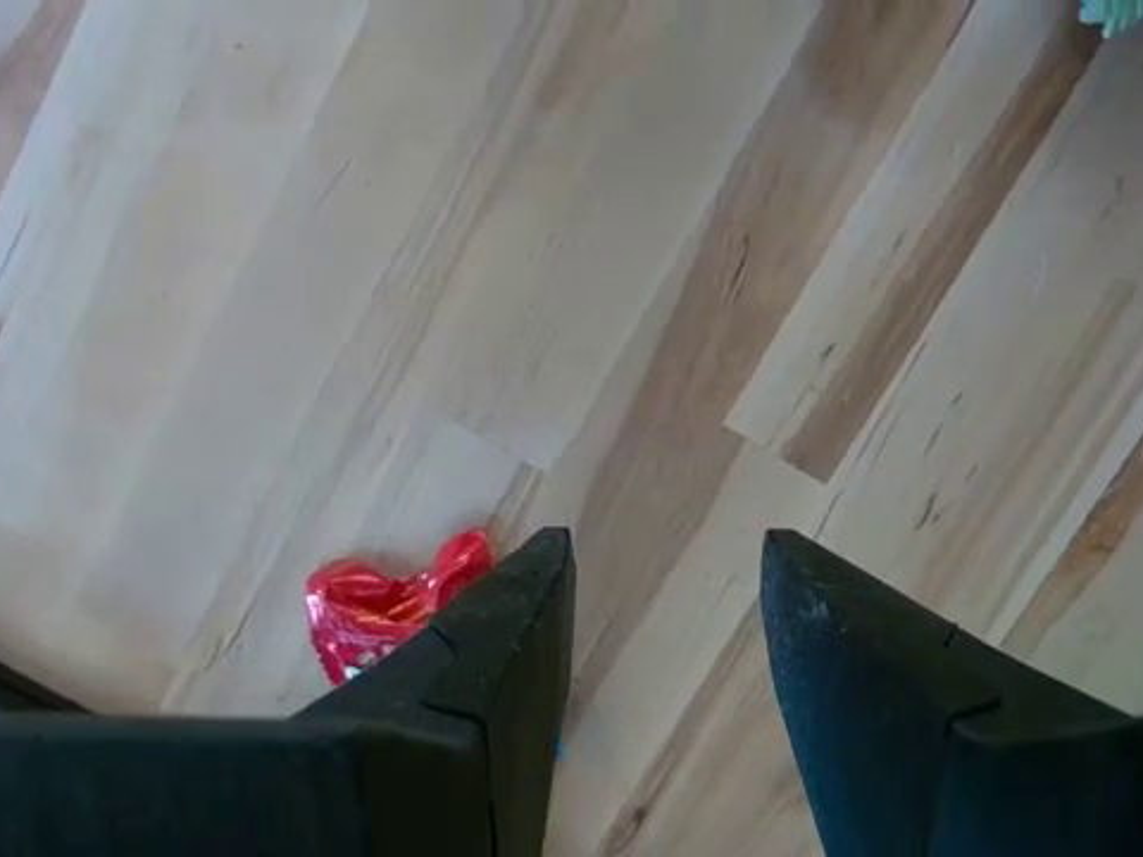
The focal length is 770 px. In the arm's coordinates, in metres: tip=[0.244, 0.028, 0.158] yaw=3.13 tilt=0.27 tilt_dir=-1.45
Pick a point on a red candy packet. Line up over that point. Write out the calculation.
Red candy packet: at (370, 608)
Going straight down, the gripper lands at: (653, 448)
Offset right in the picture ≈ -0.100 m
Offset up in the picture ≈ -0.055 m
Picture right, in the arm's axes = (cos(yaw), sin(yaw)) = (cos(3.13), sin(3.13)) = (-1.000, 0.012)
Picture up, in the arm's axes = (-sin(yaw), cos(yaw)) = (-0.012, -1.000)
Move = offset right × picture right + offset up × picture up = -0.100 × (-1.000, 0.012) + (-0.055) × (-0.012, -1.000) = (0.101, 0.054) m
New position = tip + move = (0.244, 0.028) + (0.101, 0.054) = (0.345, 0.082) m
Length of the move = √(0.101² + 0.054²) = 0.115 m
Lined up before the move (within 0.02 m)? 0.115 ≥ 0.02, so no
